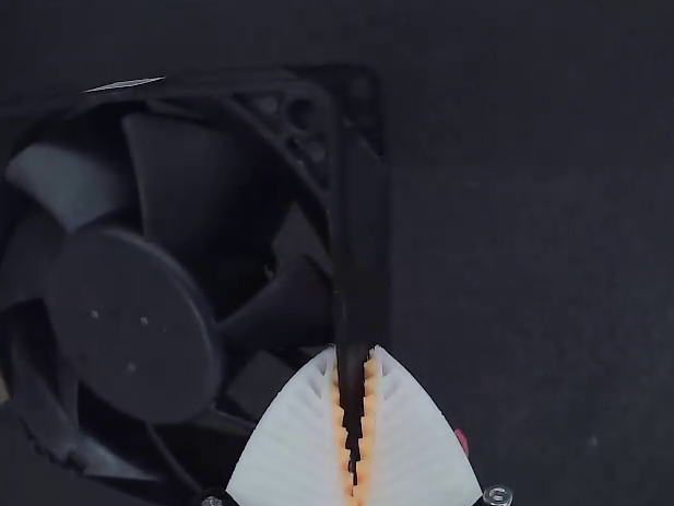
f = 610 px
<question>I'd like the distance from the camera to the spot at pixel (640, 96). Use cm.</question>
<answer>22.1 centimetres</answer>
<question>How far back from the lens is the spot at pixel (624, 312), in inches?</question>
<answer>9.4 inches</answer>
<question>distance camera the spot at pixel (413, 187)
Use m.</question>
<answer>0.255 metres</answer>
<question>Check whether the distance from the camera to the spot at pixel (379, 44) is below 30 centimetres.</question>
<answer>Yes</answer>
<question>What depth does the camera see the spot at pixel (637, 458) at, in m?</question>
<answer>0.247 metres</answer>
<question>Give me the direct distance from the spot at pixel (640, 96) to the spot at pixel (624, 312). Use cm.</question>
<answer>9.6 centimetres</answer>
